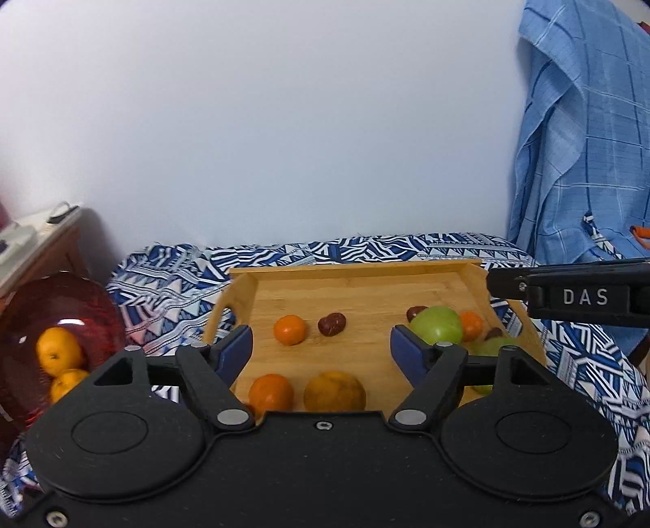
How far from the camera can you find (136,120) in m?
0.430

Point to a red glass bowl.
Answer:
(68, 297)

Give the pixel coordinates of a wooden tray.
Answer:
(358, 284)

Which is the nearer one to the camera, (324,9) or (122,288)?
(324,9)

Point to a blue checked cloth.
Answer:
[585,142]

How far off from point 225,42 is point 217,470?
542 millimetres

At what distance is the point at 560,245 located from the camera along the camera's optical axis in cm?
49.3

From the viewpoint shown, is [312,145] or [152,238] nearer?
[312,145]

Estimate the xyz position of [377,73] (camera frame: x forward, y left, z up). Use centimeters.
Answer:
(45.1, -9.3, 31.7)

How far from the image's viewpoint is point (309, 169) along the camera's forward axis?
53.3 cm

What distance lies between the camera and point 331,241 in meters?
0.574

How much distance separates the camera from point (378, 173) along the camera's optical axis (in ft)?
1.809

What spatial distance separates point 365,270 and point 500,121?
1.461ft

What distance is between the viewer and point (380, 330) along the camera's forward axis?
0.336m

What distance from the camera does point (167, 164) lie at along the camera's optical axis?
48.6 cm

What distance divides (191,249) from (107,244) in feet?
0.729

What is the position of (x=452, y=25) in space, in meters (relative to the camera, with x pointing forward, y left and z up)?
(0.402, -0.239, 0.428)

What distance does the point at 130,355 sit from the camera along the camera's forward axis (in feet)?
0.270

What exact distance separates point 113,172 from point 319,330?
49.1cm

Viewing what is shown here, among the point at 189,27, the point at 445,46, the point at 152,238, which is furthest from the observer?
the point at 152,238
